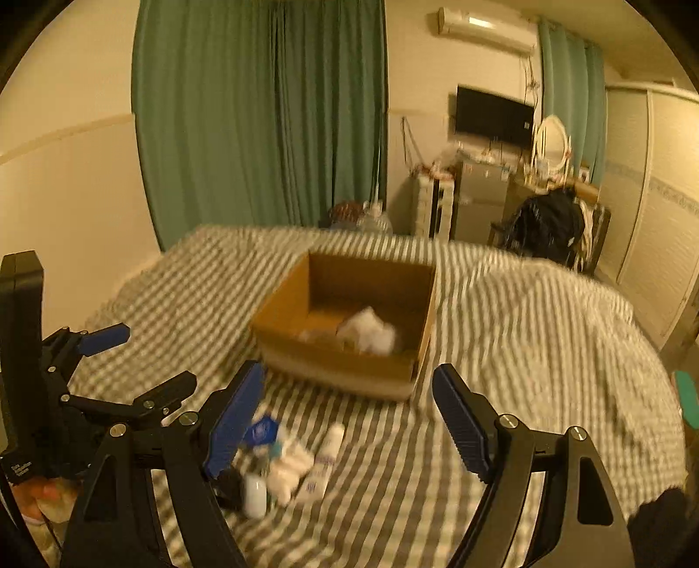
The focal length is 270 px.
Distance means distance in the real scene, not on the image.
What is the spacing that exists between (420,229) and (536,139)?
1422 mm

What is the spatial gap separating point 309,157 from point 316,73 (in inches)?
31.59

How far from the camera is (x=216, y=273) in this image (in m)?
0.493

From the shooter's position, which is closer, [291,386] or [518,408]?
[518,408]

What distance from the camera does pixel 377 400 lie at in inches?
13.48

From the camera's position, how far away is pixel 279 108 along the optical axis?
182.2 cm

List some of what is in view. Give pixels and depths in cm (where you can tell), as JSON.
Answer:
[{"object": "blue packet", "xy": [262, 431], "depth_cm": 28.7}, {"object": "black bag", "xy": [548, 223], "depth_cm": 105.3}, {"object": "open cardboard box", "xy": [350, 367], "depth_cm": 30.5}, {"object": "white bottle", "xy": [254, 496]}, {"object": "white tube", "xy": [326, 463], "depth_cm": 24.3}]

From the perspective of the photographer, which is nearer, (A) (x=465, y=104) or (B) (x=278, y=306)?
(B) (x=278, y=306)

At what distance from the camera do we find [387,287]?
44.9cm

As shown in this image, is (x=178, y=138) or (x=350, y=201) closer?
(x=178, y=138)

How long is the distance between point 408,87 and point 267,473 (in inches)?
95.97

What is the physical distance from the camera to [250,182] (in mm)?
1617

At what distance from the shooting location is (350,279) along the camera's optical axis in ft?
1.519

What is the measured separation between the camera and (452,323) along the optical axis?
42.6 cm

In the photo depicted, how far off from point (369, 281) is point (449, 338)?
16.2 cm

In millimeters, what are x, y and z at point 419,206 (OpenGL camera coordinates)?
(504, 623, -1822)

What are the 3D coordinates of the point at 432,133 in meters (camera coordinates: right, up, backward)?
(0.685, 1.314, -1.863)

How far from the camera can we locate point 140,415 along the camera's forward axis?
107 mm
